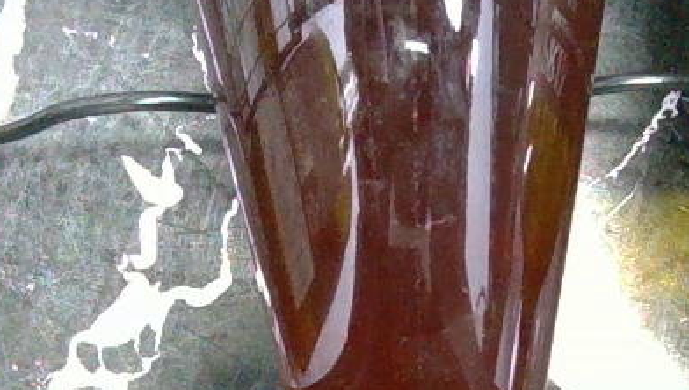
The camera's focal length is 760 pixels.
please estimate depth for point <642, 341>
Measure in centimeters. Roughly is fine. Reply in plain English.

Point <642, 341> has a depth from the camera of 15 cm.

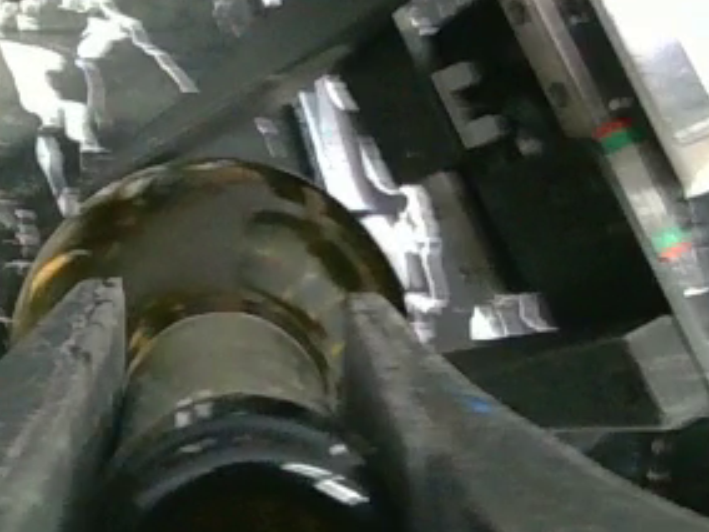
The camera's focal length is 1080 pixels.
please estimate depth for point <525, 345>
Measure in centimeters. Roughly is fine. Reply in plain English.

Point <525, 345> has a depth from the camera of 25 cm.

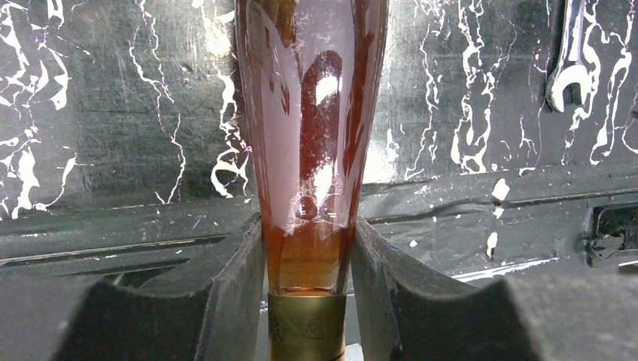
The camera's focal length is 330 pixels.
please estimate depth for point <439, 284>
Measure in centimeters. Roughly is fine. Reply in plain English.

Point <439, 284> has a depth from the camera of 7 cm.

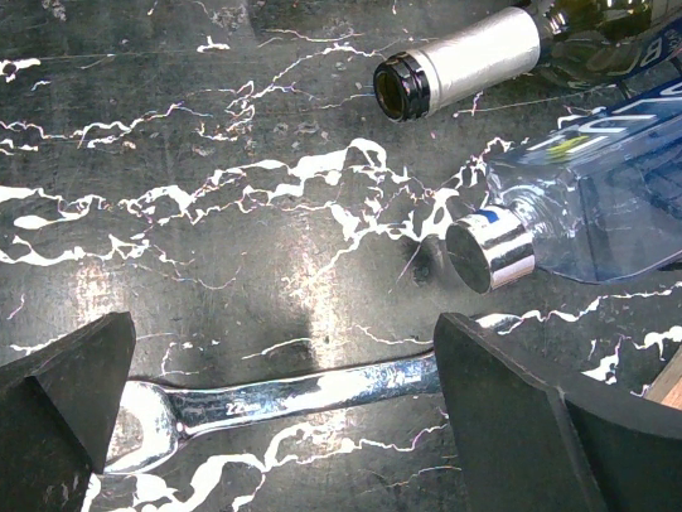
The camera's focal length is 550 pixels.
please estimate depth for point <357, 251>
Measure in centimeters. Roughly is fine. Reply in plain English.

Point <357, 251> has a depth from the camera of 28 cm.

